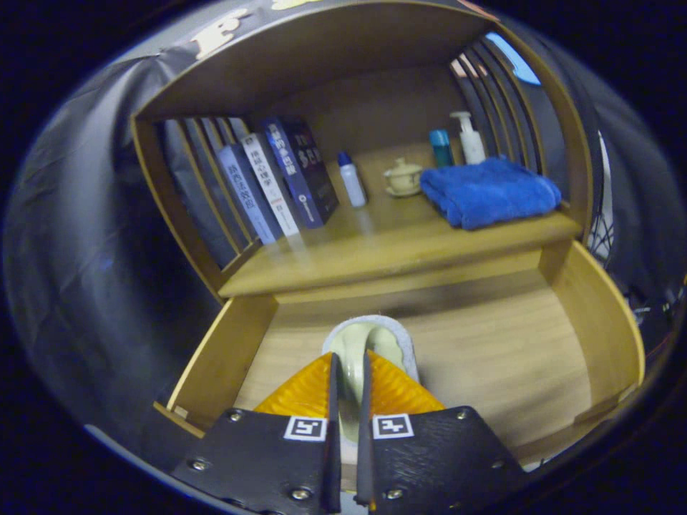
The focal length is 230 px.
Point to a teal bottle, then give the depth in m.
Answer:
(440,148), 0.401 m

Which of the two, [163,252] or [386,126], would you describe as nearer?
[386,126]

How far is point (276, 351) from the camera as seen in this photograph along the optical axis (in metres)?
0.350

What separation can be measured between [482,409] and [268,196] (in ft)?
1.701

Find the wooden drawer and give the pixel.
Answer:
(590, 315)

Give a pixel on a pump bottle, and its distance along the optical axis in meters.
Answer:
(469, 138), 0.375 meters

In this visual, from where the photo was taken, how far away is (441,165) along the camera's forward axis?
0.430 metres

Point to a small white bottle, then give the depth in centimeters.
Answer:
[351,179], 45.9 centimeters

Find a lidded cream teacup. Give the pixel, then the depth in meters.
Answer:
(403, 176), 0.432 meters

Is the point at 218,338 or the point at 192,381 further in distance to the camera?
the point at 218,338

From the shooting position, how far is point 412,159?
1.629ft

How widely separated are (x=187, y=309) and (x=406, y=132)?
821mm

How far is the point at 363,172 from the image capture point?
53.4 cm

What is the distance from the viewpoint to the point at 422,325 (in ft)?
1.029

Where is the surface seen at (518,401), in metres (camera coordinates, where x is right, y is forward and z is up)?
(0.197, 0.156, -0.185)

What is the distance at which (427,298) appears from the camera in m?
0.356

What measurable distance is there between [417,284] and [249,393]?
344 millimetres

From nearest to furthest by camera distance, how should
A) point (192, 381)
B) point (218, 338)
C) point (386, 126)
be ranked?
point (192, 381) → point (218, 338) → point (386, 126)

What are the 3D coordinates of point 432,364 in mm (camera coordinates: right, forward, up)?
(113, 254, -155)

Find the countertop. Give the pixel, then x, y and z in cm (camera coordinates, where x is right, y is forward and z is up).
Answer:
(390,247), at (6.2, 30.8, 1.6)

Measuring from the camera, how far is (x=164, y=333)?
18.36 inches

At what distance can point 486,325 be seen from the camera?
0.271 m

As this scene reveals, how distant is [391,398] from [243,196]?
45.5 cm
